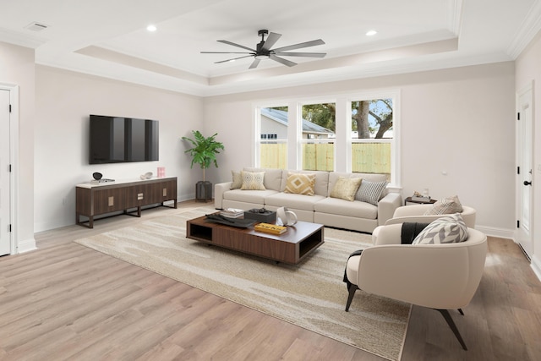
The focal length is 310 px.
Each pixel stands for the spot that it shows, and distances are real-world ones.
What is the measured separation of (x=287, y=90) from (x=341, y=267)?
14.0ft

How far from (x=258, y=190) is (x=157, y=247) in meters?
2.60

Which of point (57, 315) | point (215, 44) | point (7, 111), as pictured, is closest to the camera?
point (57, 315)

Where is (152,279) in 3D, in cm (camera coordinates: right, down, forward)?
(-119, 100, 317)

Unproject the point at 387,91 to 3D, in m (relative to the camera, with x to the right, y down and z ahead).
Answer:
(2.07, -1.57, 5.54)

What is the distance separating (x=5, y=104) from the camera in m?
3.68

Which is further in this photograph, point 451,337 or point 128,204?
point 128,204

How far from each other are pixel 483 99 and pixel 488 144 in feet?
2.27

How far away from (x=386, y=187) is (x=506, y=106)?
6.73 ft

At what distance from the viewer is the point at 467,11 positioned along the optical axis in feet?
10.1

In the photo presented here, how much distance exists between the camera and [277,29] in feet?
14.4

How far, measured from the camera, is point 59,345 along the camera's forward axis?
2.12 meters

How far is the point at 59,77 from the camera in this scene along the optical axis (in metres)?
5.09

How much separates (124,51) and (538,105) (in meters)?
5.90

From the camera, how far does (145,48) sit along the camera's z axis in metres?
5.29

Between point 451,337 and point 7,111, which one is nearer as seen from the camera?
point 451,337

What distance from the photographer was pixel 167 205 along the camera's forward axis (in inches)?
273

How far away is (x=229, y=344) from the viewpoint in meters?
2.14

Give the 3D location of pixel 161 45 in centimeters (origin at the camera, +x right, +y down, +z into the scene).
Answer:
(-179, -221, 512)

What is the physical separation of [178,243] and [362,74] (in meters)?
4.23

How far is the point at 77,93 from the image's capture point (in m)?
5.33

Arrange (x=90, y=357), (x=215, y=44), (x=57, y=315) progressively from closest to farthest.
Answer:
(x=90, y=357), (x=57, y=315), (x=215, y=44)

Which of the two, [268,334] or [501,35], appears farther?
[501,35]
